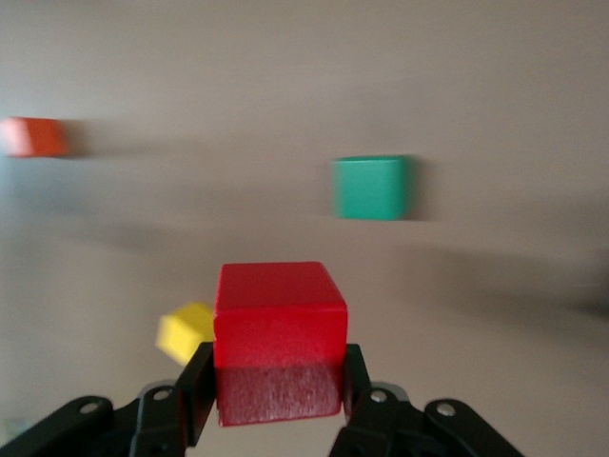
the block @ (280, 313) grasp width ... 4.9 cm
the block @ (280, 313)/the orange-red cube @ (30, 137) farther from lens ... The orange-red cube
